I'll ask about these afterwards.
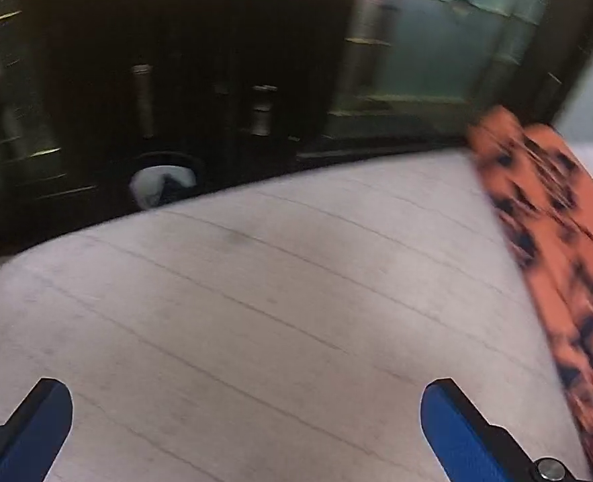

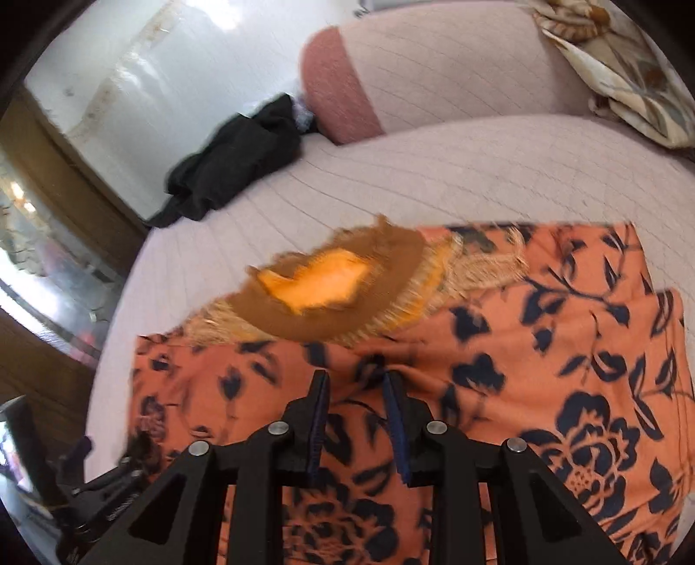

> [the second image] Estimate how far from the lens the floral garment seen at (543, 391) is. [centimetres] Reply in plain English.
It's about 9.3 centimeters away.
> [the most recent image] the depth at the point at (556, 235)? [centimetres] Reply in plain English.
Roughly 13.5 centimeters.
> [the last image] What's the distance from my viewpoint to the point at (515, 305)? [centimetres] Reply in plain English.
The depth is 11.9 centimeters.
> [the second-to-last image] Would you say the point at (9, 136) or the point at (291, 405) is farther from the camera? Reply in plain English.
the point at (9, 136)
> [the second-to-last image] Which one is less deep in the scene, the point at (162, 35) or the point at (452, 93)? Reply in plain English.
The point at (162, 35) sits closer.
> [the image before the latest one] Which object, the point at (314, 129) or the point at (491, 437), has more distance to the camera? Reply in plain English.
The point at (314, 129) lies farther out.
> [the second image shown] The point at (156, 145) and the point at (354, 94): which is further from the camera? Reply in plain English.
That's the point at (156, 145).
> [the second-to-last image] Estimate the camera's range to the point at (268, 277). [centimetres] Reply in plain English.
It's about 19.0 centimeters away.
